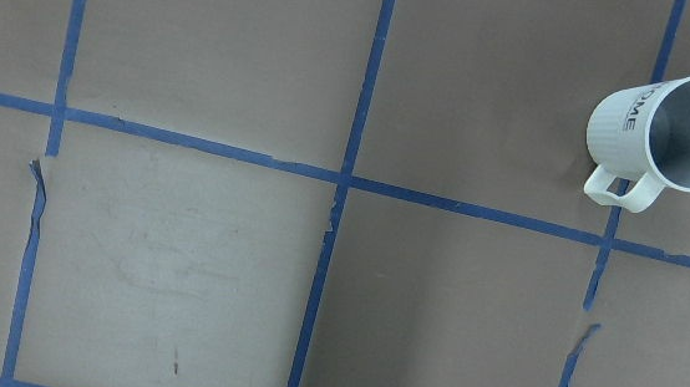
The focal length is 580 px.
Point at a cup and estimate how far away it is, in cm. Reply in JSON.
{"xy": [659, 136], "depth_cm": 49.9}
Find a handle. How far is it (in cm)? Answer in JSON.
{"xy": [649, 187], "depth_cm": 41.7}
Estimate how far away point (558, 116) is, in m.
0.495
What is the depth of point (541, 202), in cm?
50.3
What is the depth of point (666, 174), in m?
0.463
